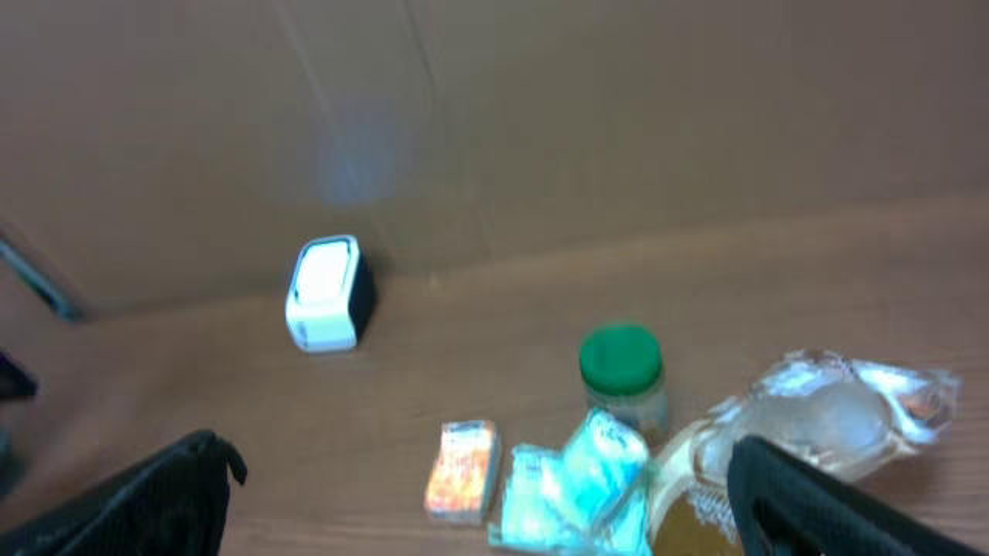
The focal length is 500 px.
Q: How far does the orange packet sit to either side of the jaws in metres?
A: In the left-right direction, the orange packet is displaced from the claw by 0.025 metres left.
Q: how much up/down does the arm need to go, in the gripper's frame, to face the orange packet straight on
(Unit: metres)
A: Viewed through the wrist-mounted camera, the orange packet is displaced vertically from the gripper's boresight by 0.252 metres down.
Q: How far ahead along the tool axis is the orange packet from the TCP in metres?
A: The axial distance from the jaws to the orange packet is 0.246 metres.
